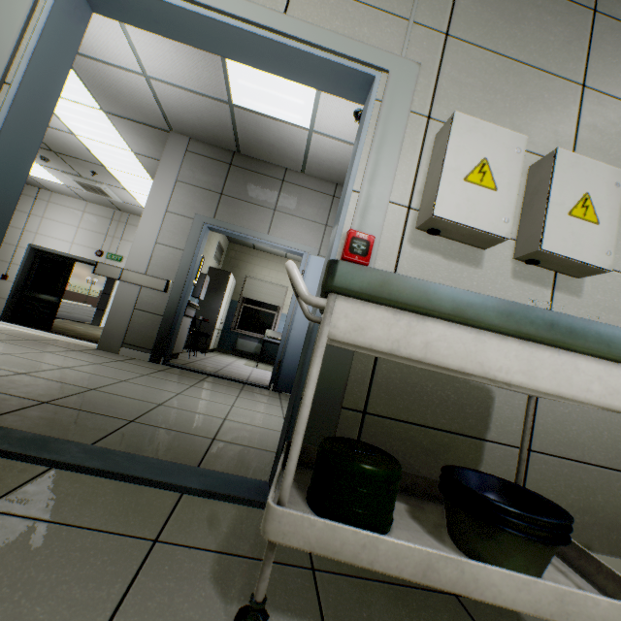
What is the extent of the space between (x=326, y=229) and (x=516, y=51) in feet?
10.6

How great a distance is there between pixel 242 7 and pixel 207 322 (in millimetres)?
6871

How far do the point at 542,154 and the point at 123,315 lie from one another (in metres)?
4.68

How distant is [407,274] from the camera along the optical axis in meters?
1.46

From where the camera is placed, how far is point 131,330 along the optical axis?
427cm

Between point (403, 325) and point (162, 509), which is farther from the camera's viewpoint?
point (162, 509)

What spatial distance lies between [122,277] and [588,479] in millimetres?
4964

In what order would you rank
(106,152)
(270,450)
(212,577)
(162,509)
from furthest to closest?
(106,152)
(270,450)
(162,509)
(212,577)

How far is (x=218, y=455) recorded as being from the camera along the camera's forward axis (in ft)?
5.58

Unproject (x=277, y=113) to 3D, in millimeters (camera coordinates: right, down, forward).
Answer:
(-385, -2338, 3676)

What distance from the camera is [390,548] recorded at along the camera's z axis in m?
0.67

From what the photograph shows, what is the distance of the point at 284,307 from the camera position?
9594 millimetres

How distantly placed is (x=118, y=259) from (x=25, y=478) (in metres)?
9.47

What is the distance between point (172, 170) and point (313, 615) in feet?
16.7

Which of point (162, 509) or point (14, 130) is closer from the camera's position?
point (162, 509)

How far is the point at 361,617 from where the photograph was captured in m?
0.86

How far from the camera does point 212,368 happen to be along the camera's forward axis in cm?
519

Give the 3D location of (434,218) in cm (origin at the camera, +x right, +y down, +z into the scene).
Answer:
(54, -40, 135)

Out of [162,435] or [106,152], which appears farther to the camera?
[106,152]

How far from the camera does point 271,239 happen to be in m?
4.62

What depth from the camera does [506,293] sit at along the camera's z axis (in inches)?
59.6

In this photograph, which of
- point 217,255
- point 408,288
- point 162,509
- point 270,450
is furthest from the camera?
point 217,255

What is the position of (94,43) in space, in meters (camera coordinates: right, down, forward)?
(-2.32, -2.87, 3.34)
